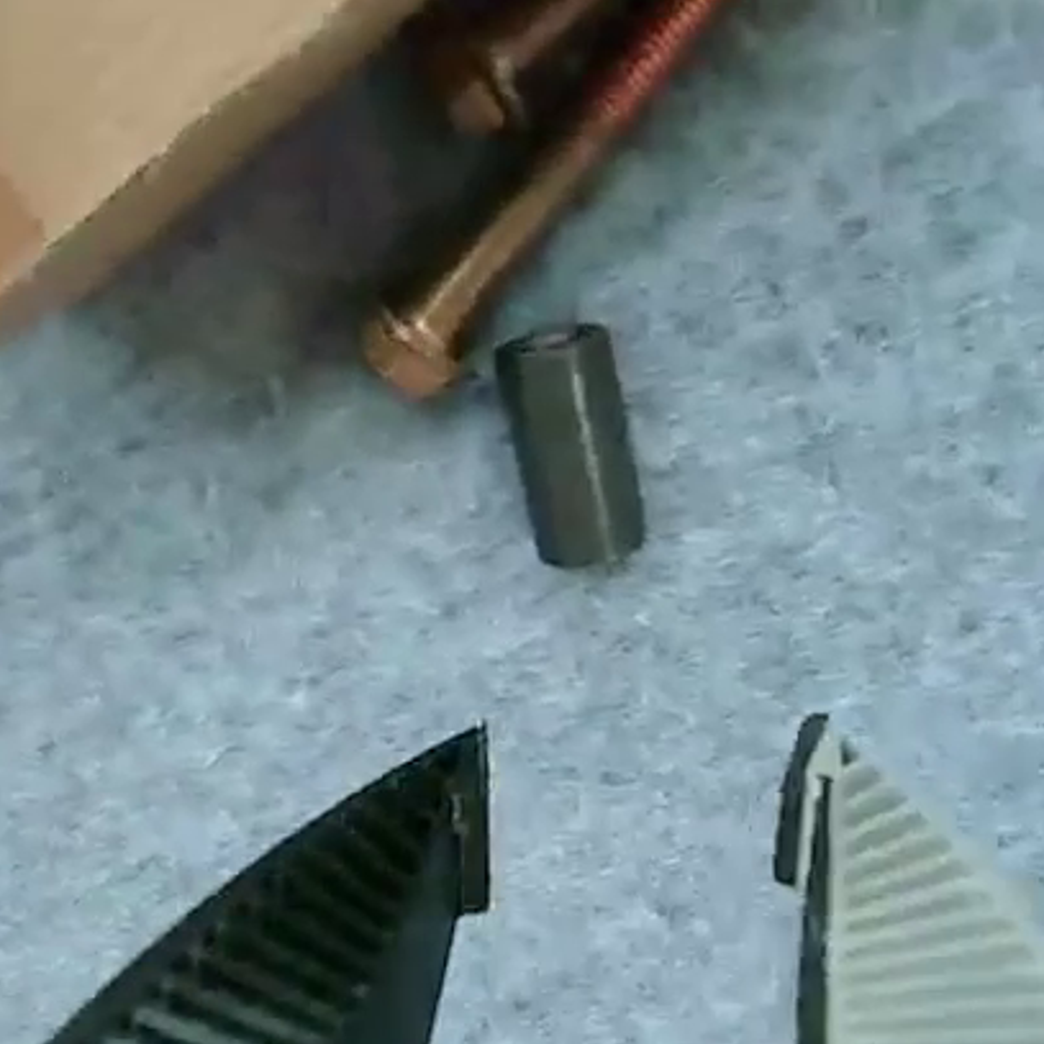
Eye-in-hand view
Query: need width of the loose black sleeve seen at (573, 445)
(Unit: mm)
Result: Close to 17 mm.
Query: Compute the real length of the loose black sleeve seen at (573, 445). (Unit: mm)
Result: I'd say 35 mm.
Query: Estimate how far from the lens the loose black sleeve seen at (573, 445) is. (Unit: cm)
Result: Estimated at 16.4 cm.
